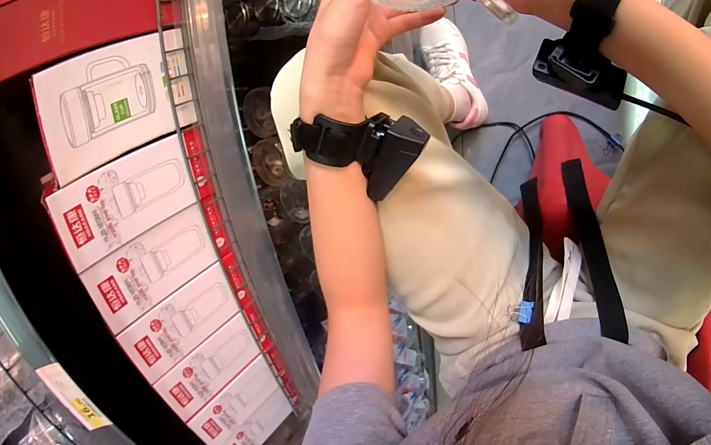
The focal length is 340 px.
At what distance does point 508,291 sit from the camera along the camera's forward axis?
369 millimetres

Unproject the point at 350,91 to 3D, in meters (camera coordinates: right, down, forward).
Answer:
(-0.005, -0.093, 0.230)

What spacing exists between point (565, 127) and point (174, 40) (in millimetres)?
688

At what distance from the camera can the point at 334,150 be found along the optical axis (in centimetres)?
24.0

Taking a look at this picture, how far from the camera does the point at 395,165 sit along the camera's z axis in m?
0.26

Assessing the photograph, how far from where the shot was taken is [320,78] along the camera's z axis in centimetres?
21.1

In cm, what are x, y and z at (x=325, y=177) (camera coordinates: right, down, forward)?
(-2.3, -3.4, 26.0)

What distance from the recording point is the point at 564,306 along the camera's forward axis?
314 mm

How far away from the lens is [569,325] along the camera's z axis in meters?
0.30

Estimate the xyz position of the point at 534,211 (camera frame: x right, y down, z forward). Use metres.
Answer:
(0.248, -0.014, 0.428)

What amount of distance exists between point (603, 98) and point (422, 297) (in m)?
0.28

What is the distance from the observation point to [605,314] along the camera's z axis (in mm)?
283

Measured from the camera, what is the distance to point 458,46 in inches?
24.56

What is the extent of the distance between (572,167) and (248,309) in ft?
1.67

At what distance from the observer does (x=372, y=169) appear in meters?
0.27

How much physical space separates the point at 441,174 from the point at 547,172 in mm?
262

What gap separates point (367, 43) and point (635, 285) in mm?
349
